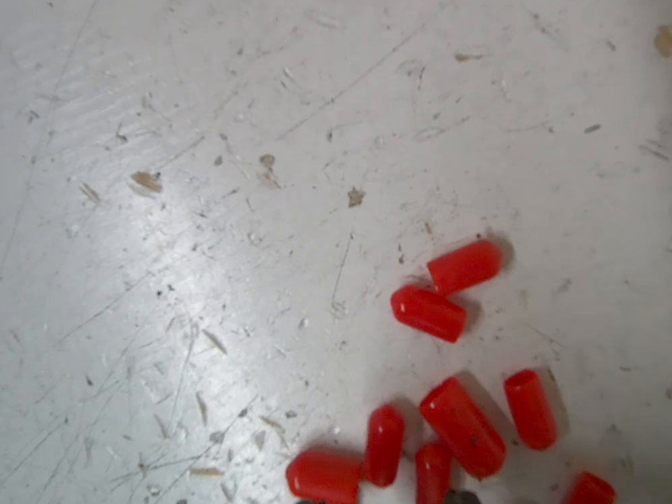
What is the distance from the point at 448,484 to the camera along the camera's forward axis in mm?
111

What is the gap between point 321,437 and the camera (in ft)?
0.395

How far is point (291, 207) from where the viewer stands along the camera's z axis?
11.7 cm

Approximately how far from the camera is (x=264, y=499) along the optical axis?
4.88 inches

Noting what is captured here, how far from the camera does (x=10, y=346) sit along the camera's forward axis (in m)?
0.131

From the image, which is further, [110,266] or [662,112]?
[110,266]

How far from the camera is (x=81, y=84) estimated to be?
0.122 m

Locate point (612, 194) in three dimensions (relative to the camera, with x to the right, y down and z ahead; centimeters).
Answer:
(6.8, -1.3, 10.6)

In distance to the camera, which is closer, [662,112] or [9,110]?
[662,112]

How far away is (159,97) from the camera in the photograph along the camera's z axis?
120 millimetres

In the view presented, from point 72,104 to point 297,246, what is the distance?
6.7 cm

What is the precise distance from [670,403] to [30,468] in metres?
0.174

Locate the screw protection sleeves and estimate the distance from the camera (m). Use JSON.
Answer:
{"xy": [463, 425], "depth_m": 0.107}

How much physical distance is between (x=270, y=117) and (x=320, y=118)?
0.49 inches

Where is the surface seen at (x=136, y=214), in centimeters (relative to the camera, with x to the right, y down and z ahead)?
(-5.1, -0.9, 12.3)

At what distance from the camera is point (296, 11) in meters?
0.113

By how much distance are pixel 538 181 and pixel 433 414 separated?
0.195 ft
